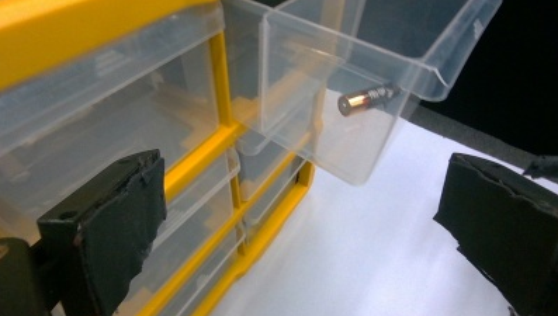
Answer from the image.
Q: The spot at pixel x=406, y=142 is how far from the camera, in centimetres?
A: 50 cm.
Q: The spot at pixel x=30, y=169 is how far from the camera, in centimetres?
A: 11 cm.
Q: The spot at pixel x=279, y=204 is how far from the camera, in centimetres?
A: 38 cm.
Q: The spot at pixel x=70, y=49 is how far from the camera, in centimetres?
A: 9 cm.
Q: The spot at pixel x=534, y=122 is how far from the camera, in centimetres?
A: 114 cm.
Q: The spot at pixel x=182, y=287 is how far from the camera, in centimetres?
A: 23 cm.
